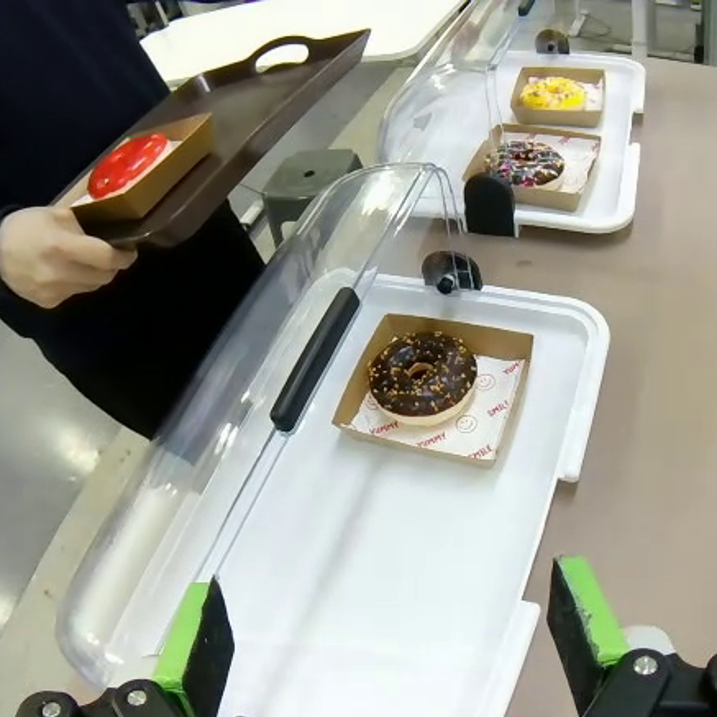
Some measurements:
**Measuring x from the photo's centre, increasing to the right, is the cardboard box at (496, 343)'s horizontal error positive or negative?**
positive

**Panning which way, right or left, would carry the cardboard box at (496, 343) out of view before it ever reaches the centre?**
left

